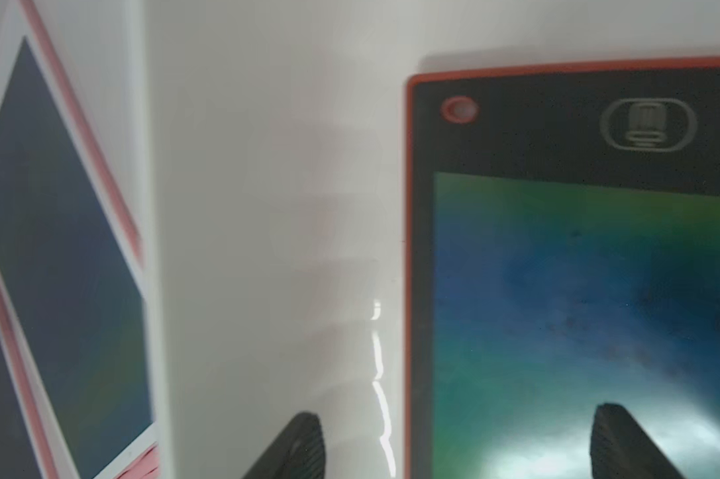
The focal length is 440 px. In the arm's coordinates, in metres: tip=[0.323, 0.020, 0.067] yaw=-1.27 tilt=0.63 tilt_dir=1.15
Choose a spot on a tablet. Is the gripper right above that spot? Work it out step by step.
Tablet: pixel (50, 217)
Where the gripper would land: (490, 342)
Gap right in the picture ~ -0.277 m
Gap up in the picture ~ 0.016 m
Picture right, in the arm's axes = (cos(yaw), sin(yaw)) = (cos(-1.27), sin(-1.27)) = (0.296, -0.955)
Picture up, in the arm's axes = (-sin(yaw), cos(yaw)) = (0.955, 0.296)
Move = gap right * picture right + gap up * picture up = -0.277 * (0.296, -0.955) + 0.016 * (0.955, 0.296) = (-0.067, 0.269) m
Goal = tip + move = (0.323, 0.020) + (-0.067, 0.269) = (0.256, 0.289) m
Distance to move = sqrt((-0.067)**2 + 0.269**2) = 0.277 m
Lined up (within 0.02 m)? 0.277 >= 0.02, so no
